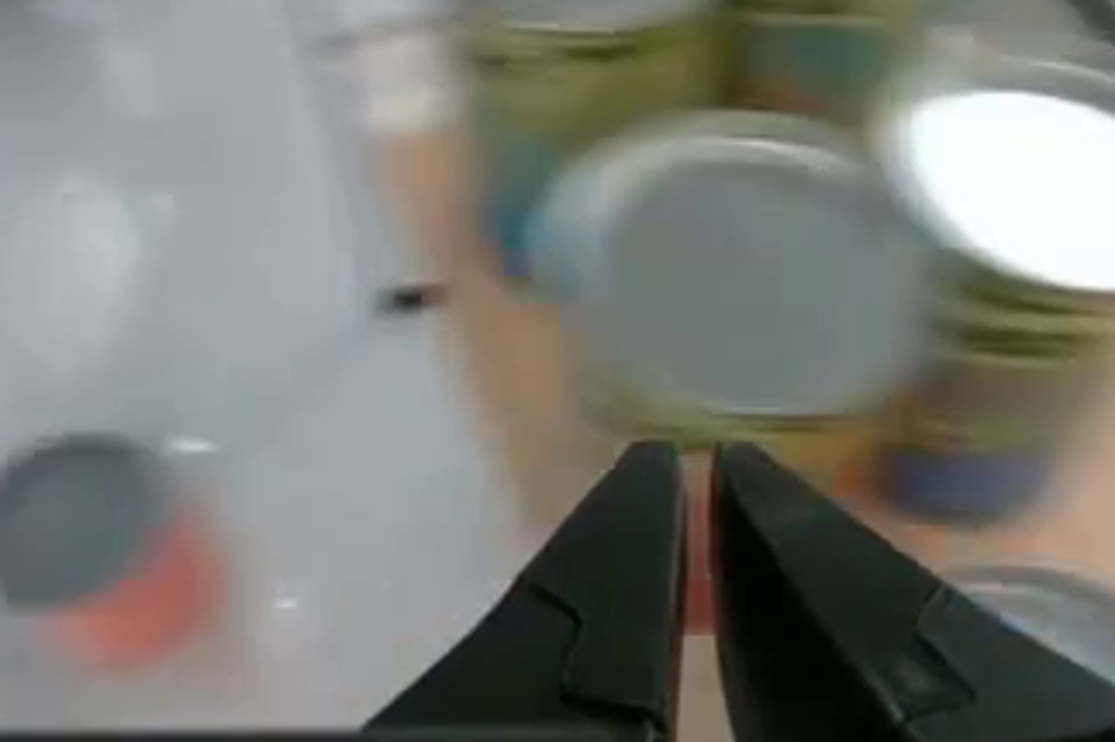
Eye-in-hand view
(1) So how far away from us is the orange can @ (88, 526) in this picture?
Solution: Depth: 0.374m.
